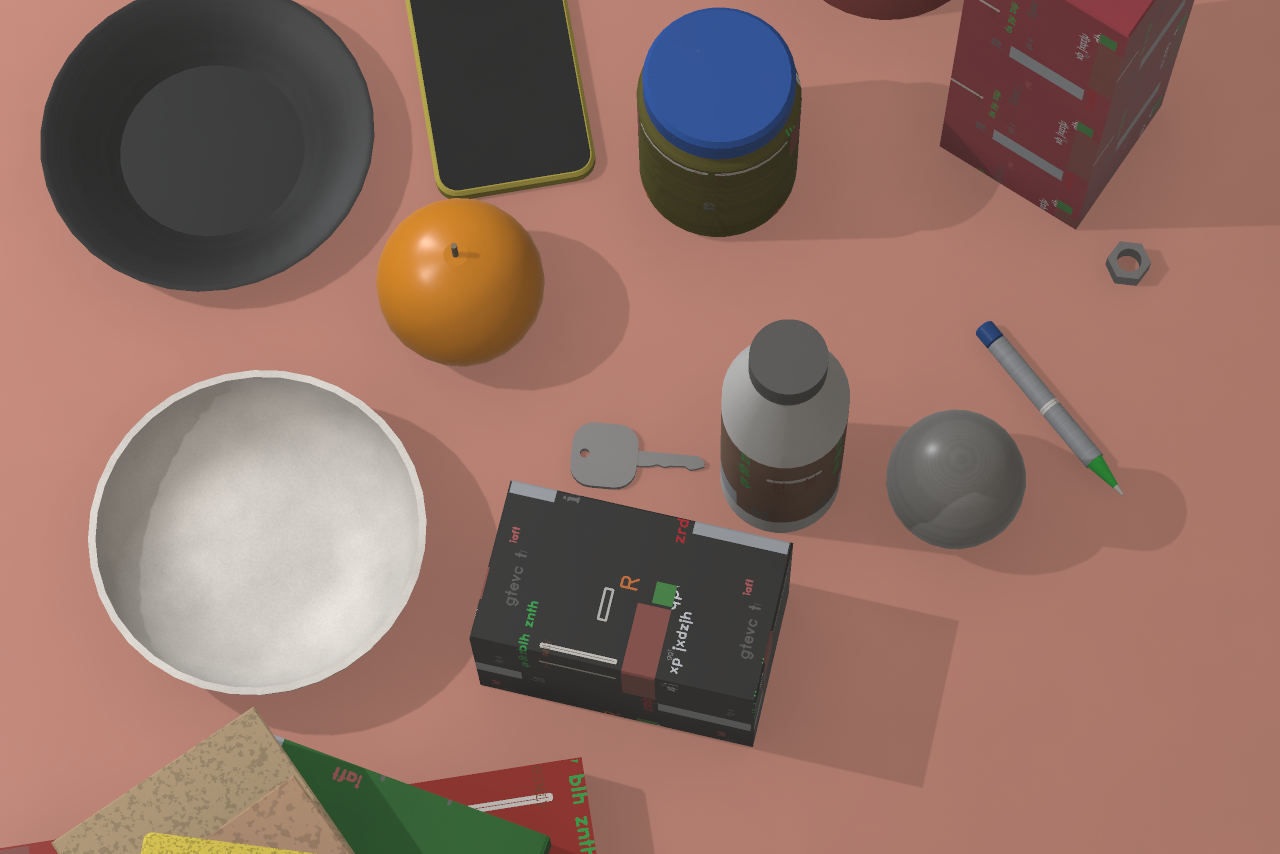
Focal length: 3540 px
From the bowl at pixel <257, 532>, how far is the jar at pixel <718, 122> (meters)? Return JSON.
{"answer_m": 0.26}
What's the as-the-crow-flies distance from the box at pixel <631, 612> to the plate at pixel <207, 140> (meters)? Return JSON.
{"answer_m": 0.30}
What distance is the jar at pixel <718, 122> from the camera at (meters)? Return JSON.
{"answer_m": 1.41}
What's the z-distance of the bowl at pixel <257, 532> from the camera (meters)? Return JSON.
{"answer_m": 1.46}
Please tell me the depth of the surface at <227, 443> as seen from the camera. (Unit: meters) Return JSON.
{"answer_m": 1.47}
